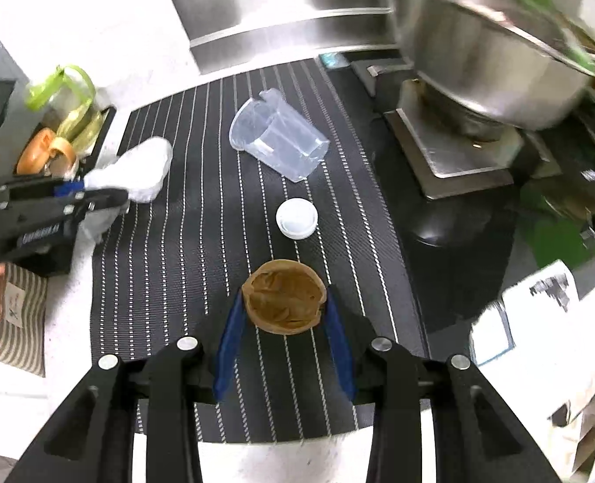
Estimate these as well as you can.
Query: What's the spatial distance between the lid seen at (296, 218) and the surface at (219, 43)? (Unit: metres)
Result: approx. 0.303 metres
Query: Under 0.5 metres from the camera, the lid seen at (296, 218)? Return a boolean.
Result: true
Query: Tell me the distance between the surface at (122, 317) and the surface at (251, 96). (Unit: metres)
Result: approx. 0.296 metres
Query: Checking: how far is the surface at (251, 96) from my camera right now? (Unit: metres)
Result: approx. 0.305 metres
